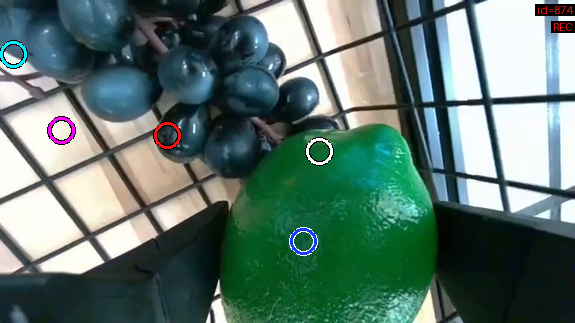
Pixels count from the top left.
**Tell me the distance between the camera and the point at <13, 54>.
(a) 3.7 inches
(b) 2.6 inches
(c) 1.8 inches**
a

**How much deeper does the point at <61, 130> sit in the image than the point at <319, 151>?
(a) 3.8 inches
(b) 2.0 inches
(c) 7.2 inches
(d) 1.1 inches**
d

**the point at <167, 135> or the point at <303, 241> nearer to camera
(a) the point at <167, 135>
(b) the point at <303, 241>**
b

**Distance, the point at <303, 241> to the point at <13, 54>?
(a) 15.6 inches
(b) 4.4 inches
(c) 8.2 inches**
b

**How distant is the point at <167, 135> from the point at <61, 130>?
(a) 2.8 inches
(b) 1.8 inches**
b

